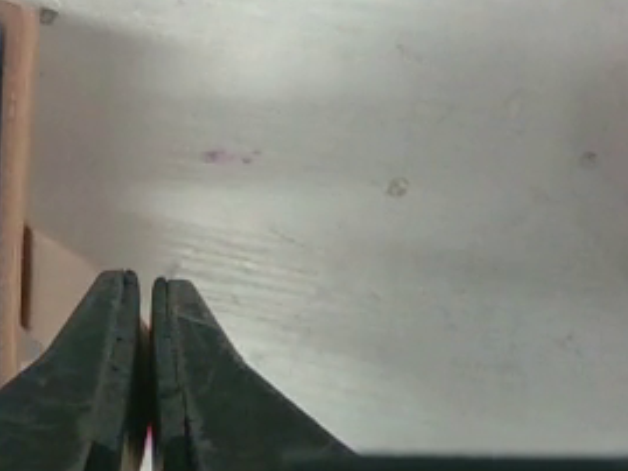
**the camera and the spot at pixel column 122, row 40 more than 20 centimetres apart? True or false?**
True

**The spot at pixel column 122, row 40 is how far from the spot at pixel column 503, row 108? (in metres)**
0.091 metres

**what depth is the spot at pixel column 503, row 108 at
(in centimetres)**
24.0 centimetres

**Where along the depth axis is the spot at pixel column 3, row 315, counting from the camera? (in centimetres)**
18.7 centimetres

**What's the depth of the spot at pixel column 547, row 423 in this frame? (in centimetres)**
25.5 centimetres

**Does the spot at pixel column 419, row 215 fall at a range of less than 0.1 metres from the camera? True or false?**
False

